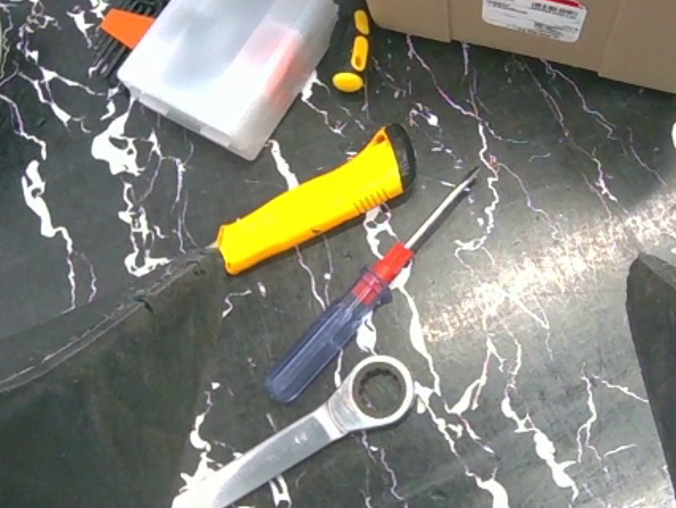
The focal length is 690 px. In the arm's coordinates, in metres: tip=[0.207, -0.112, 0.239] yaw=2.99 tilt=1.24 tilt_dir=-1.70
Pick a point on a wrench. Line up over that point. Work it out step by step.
Wrench: at (345, 416)
Where the gripper would land: (445, 373)
Error right in the picture ≈ -0.051 m
Error up in the picture ≈ -0.023 m
Picture right, in the arm's axes = (cos(yaw), sin(yaw)) = (cos(2.99), sin(2.99)) = (-0.989, 0.151)
Picture up, in the arm's axes = (-sin(yaw), cos(yaw)) = (-0.151, -0.989)
Move = error right × picture right + error up × picture up = -0.051 × (-0.989, 0.151) + (-0.023) × (-0.151, -0.989) = (0.054, 0.015) m
Target = tip + move = (0.207, -0.112) + (0.054, 0.015) = (0.261, -0.097) m
Distance to move = √(0.054² + 0.015²) = 0.056 m
Lined up already (within 0.02 m)? 0.056 ≥ 0.02, so no
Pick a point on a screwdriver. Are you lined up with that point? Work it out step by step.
Screwdriver: at (330, 330)
Where the gripper would land: (445, 373)
Error right in the picture ≈ -0.060 m
Error up in the picture ≈ 0.020 m
Picture right, in the arm's axes = (cos(yaw), sin(yaw)) = (cos(2.99), sin(2.99)) = (-0.989, 0.151)
Picture up, in the arm's axes = (-sin(yaw), cos(yaw)) = (-0.151, -0.989)
Move = error right × picture right + error up × picture up = -0.060 × (-0.989, 0.151) + 0.020 × (-0.151, -0.989) = (0.056, -0.029) m
Target = tip + move = (0.207, -0.112) + (0.056, -0.029) = (0.263, -0.141) m
Distance to move = √(0.056² + (-0.029)²) = 0.063 m
Lined up (within 0.02 m)? 0.063 ≥ 0.02, so no
